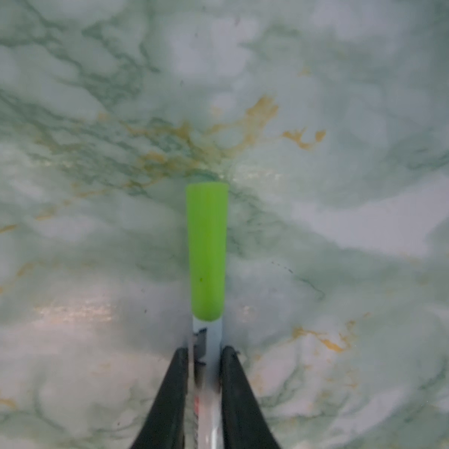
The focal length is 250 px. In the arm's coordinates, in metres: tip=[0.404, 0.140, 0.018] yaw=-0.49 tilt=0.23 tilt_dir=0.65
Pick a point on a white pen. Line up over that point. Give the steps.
White pen: at (206, 338)
Going straight down, the gripper lands at: (200, 361)
Offset right in the image ~ 0.001 m
Offset up in the image ~ 0.015 m
Image right, in the arm's axes = (cos(yaw), sin(yaw)) = (cos(-0.49), sin(-0.49)) = (0.882, -0.471)
Image up, in the arm's axes = (-sin(yaw), cos(yaw)) = (0.471, 0.882)
Move = offset right * image right + offset up * image up = 0.001 * (0.882, -0.471) + 0.015 * (0.471, 0.882) = (0.008, 0.013) m
Target = tip + move = (0.404, 0.140) + (0.008, 0.013) = (0.412, 0.153) m
Distance to move = sqrt(0.008**2 + 0.013**2) = 0.015 m
Already lined up (within 0.02 m)? 0.015 < 0.02, so yes
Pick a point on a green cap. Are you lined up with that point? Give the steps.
Green cap: at (206, 253)
Going straight down, the gripper lands at: (200, 361)
Offset right in the image ~ 0.002 m
Offset up in the image ~ 0.044 m
Image right, in the arm's axes = (cos(yaw), sin(yaw)) = (cos(-0.49), sin(-0.49)) = (0.882, -0.471)
Image up, in the arm's axes = (-sin(yaw), cos(yaw)) = (0.471, 0.882)
Move = offset right * image right + offset up * image up = 0.002 * (0.882, -0.471) + 0.044 * (0.471, 0.882) = (0.022, 0.038) m
Target = tip + move = (0.404, 0.140) + (0.022, 0.038) = (0.426, 0.178) m
Distance to move = sqrt(0.022**2 + 0.038**2) = 0.044 m
Lined up (within 0.02 m)? 0.044 >= 0.02, so no
